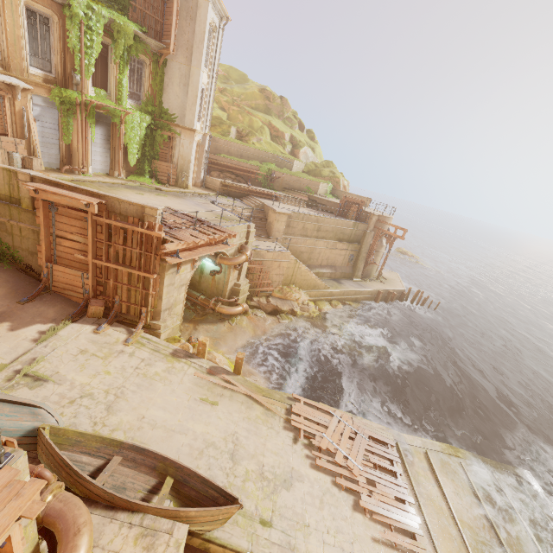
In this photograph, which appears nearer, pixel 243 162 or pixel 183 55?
pixel 183 55

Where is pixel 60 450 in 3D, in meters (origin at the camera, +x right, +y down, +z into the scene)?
(-5.64, 4.54, 7.20)

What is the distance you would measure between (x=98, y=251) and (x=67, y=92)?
36.7 ft

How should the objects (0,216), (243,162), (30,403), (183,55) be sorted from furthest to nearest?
(243,162) → (183,55) → (0,216) → (30,403)

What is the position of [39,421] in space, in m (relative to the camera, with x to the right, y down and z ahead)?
(-6.07, 3.70, 7.07)

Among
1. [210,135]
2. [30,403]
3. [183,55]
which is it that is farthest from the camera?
[210,135]

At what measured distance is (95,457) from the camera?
755 centimetres

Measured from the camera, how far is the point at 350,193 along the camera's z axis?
33.5 meters

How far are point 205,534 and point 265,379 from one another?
8.17 m

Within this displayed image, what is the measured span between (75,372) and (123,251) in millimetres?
4895

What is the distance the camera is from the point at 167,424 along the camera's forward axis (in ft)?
30.8

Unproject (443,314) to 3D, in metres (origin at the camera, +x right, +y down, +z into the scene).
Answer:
(20.52, 4.61, 33.94)

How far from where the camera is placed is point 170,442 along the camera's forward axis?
8922 millimetres

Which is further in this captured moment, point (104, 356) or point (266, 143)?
point (266, 143)

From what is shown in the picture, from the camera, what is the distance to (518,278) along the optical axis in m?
71.3

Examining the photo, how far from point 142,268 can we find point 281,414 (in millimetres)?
8519

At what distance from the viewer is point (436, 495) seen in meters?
11.3

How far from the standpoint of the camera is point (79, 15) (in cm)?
1477

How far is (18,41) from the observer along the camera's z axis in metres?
13.9

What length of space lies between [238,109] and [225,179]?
14474 mm

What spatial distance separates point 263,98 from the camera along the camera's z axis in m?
37.1

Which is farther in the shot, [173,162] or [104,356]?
[173,162]

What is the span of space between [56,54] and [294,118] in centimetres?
3024
